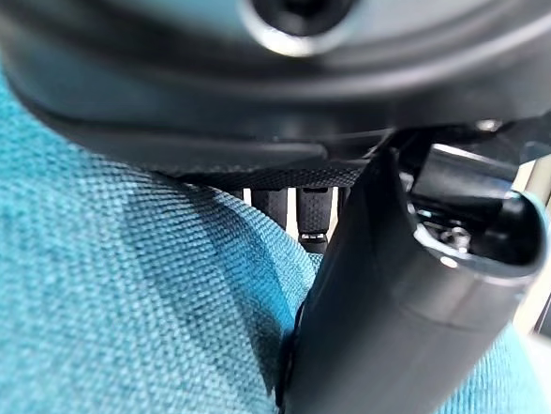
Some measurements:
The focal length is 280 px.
Camera distance of the surface at (115,404) (cm)?
7.4
Measure the surface at (115,404) to the surface at (63,247), straight line. (in cm)
4.4
Distance between the surface at (452,368) and the surface at (415,191) please
(in cm)
5.6
the depth at the surface at (415,191) (cm)?
6.8
Taking 20 cm as the threshold, is the surface at (399,307) beyond it from the camera? Reply YES or NO.
NO
Estimate depth: the surface at (63,247). (in cm)
8.1
what is distance of the surface at (365,247) to the camera
(in cm)
7.2
What's the distance from my viewpoint to the surface at (452,368) (cm)?
8.0
